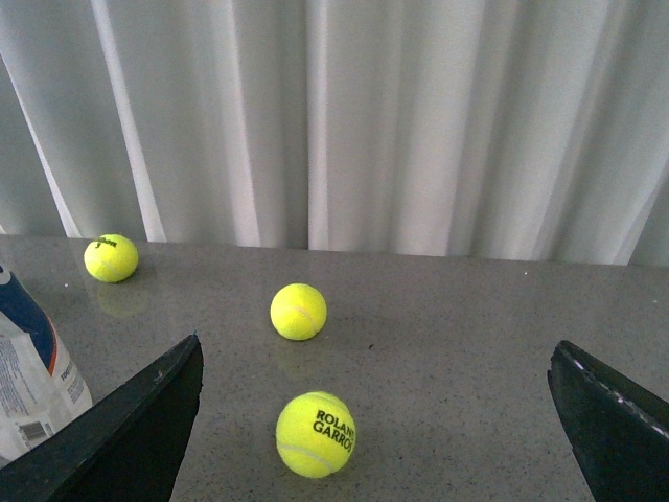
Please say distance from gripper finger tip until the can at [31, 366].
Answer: approx. 273 millimetres
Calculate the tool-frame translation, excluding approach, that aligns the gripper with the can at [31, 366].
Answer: left 207 millimetres / down 129 millimetres
